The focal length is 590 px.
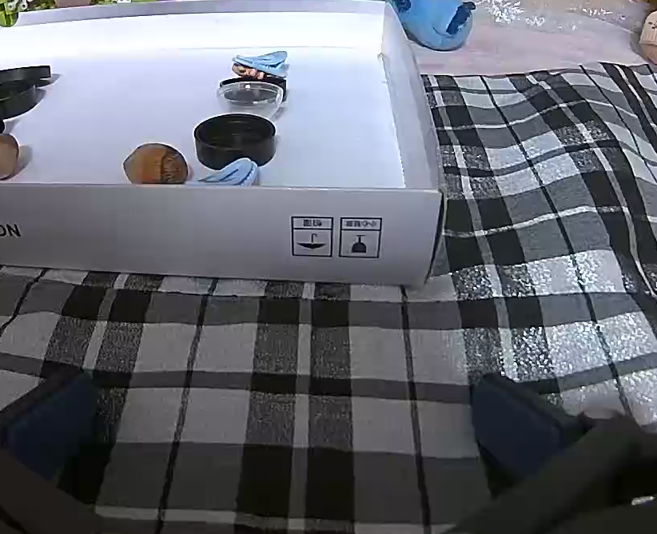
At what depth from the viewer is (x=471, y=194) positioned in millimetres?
230

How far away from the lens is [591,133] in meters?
0.247

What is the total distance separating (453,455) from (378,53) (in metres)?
0.261

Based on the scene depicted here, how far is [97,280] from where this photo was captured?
179 mm

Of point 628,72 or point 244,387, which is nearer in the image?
point 244,387

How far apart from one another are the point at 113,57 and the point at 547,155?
253mm

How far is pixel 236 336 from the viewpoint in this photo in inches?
6.54

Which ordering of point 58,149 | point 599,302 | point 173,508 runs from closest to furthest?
point 173,508, point 599,302, point 58,149

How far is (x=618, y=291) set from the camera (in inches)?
7.09

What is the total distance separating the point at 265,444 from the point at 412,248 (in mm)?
70

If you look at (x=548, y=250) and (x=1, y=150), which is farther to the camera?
(x=1, y=150)

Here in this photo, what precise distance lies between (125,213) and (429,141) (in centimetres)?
10.2

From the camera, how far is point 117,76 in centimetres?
30.7

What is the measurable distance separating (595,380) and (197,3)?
307mm

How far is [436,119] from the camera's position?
0.281 meters

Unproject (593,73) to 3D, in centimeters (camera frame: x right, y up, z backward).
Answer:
(15.5, 11.0, -30.9)

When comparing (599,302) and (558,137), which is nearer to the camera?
(599,302)

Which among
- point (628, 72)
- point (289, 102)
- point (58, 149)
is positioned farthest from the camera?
point (628, 72)

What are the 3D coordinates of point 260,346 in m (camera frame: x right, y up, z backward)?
(-0.019, -0.022, -0.164)

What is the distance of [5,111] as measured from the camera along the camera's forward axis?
10.48 inches

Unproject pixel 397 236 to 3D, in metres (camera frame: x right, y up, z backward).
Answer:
(0.020, 0.009, -0.169)

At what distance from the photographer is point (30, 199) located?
0.164 metres

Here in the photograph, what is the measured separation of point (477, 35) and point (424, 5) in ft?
0.164
